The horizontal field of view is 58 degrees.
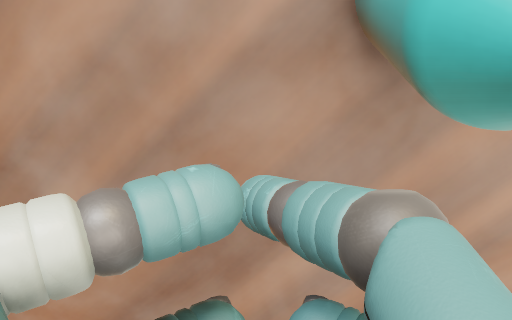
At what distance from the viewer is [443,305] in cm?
5.5

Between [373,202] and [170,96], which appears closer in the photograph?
[373,202]

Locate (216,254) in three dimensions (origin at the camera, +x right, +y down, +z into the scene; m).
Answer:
(-0.020, 0.048, 0.235)

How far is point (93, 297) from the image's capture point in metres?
0.25

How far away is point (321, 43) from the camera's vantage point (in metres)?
0.19

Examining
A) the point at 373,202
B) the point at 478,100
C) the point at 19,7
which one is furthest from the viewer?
the point at 19,7

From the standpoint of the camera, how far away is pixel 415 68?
11.5 centimetres

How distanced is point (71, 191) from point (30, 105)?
44 millimetres

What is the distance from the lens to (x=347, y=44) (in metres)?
0.19

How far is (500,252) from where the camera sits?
0.23 m

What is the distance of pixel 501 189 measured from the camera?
21.6 cm

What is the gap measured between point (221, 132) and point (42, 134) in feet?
0.26

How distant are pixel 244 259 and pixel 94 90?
109 millimetres

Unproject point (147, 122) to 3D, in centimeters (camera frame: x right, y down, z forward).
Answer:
(-4.7, -1.6, 20.2)

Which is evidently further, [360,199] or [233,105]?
[233,105]

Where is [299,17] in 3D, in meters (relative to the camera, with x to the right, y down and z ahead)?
(0.017, -0.056, 0.182)

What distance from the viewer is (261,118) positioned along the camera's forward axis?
0.660ft

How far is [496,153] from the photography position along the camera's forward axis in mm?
208

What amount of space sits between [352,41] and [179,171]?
0.392ft

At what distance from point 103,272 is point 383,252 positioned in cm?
4.7

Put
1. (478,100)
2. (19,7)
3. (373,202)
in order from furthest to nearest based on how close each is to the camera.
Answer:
(19,7) → (478,100) → (373,202)

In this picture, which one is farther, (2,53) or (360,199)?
(2,53)

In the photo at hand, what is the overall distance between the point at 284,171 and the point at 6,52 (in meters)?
0.13
